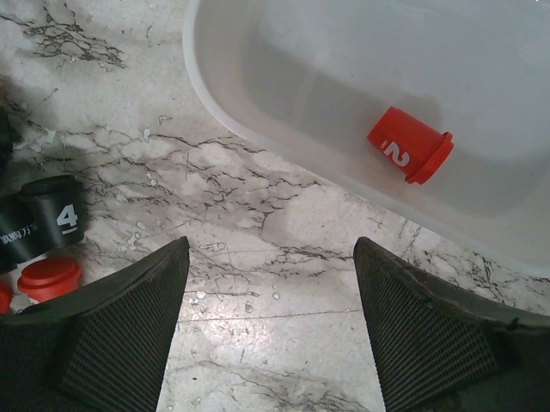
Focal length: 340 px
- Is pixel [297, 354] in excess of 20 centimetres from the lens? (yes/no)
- Yes.
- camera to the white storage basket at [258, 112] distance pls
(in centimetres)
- About 22.1 centimetres.
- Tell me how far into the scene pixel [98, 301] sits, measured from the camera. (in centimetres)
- About 8.2 centimetres.
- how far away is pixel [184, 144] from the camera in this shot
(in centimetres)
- About 22.8 centimetres.
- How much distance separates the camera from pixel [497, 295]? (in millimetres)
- About 238 millimetres.
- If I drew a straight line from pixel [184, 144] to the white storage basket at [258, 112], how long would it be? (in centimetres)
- About 5.5 centimetres.
